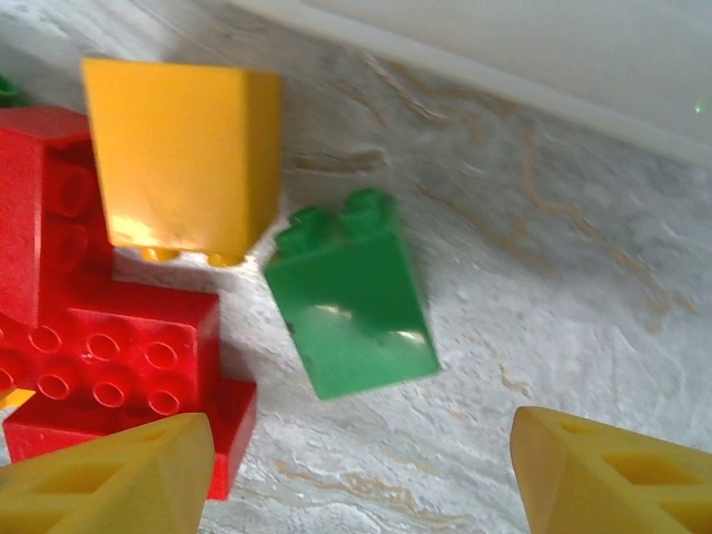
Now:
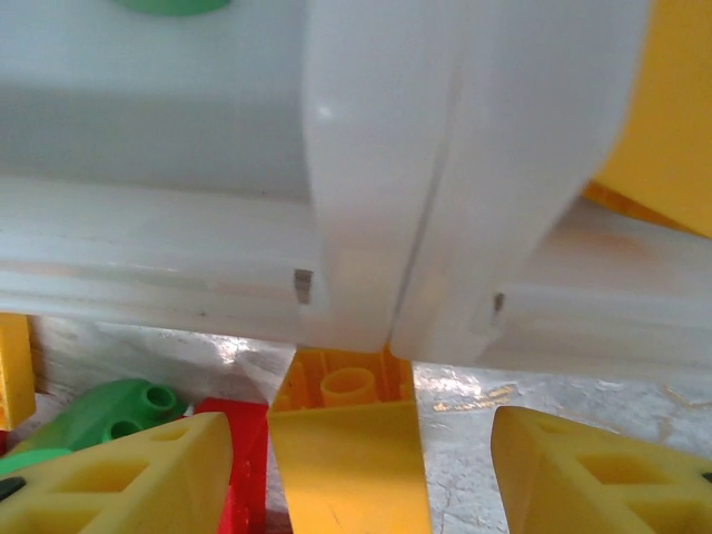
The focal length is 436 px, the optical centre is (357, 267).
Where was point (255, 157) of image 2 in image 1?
out of view
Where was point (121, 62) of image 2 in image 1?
out of view
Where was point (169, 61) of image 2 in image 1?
out of view
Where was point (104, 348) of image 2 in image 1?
out of view
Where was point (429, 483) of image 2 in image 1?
hidden
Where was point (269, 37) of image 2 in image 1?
out of view
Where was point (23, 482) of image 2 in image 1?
on the gripper
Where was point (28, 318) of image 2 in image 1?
out of view
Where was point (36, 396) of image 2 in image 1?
out of view
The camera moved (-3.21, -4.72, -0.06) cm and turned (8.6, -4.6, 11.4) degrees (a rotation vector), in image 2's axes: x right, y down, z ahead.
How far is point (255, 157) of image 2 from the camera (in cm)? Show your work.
In image 1: out of view, so can't triangulate
Estimated depth ≈ 10.6 cm
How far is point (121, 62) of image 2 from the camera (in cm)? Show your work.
In image 1: out of view, so can't triangulate
Estimated depth ≈ 10.3 cm
